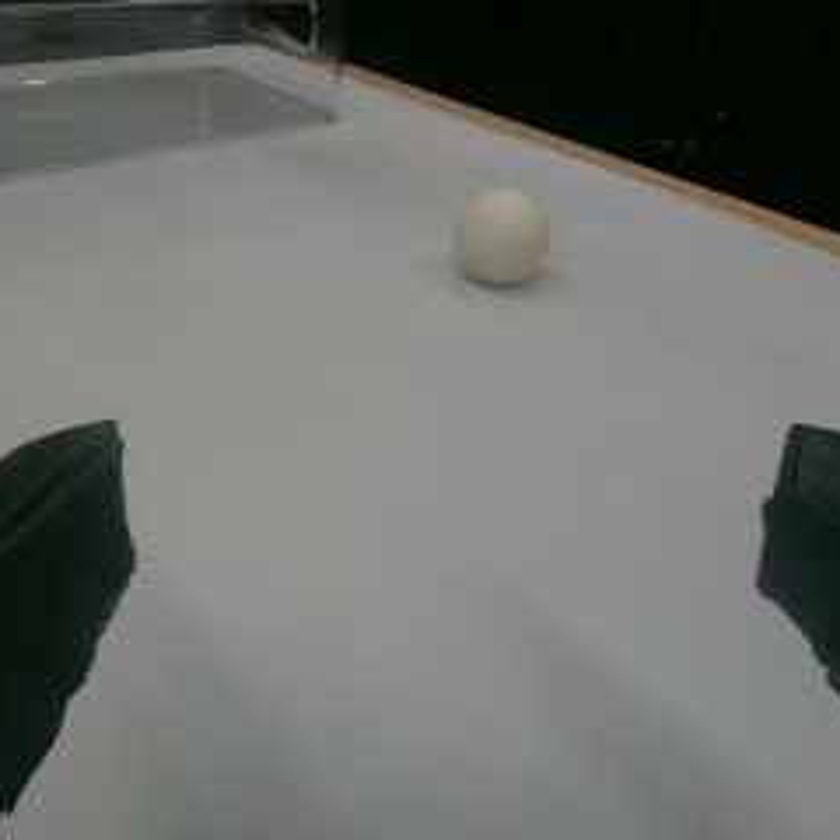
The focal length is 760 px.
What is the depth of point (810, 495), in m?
0.08
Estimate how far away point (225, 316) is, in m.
0.29
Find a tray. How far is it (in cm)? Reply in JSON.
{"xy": [99, 89], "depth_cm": 38.7}
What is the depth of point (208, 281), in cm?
30.9
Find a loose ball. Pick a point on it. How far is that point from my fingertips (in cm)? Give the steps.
Where the fingertips would meet: pixel (425, 478), depth ≈ 11.2 cm
Loose ball: pixel (505, 232), depth ≈ 30.5 cm
Ahead = object depth - fingertip depth = 30.5 - 11.2 = 19.3 cm
Right of the fingertips ≈ 4.8 cm
Down from the fingertips ≈ -8.4 cm
Distance = √(ahead² + right² + down²) = √(19.3² + 4.8² + (-8.4)²) = 21.6 cm
